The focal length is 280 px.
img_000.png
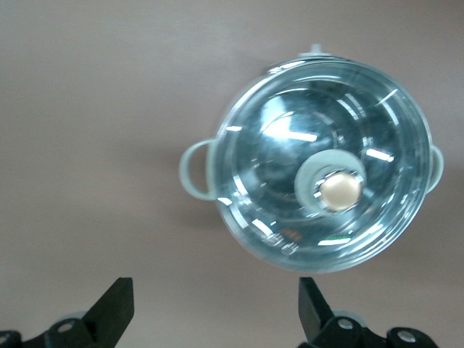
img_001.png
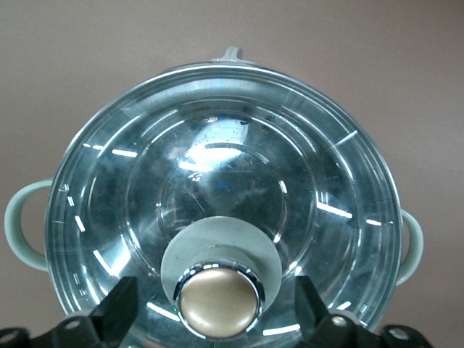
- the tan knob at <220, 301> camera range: 5.4 inches
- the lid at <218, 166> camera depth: 8.0 inches
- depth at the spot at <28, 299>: 13.3 inches
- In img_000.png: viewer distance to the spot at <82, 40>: 15.3 inches
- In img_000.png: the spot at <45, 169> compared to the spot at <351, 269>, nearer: the spot at <45, 169>
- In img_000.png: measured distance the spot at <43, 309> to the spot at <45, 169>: 10.2 inches
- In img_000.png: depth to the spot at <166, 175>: 17.4 inches
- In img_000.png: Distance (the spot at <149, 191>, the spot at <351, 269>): 14.8 inches
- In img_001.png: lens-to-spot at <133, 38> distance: 11.4 inches
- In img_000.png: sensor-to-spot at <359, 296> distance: 20.1 inches
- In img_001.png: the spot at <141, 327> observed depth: 8.5 inches
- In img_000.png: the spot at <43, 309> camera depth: 19.5 inches
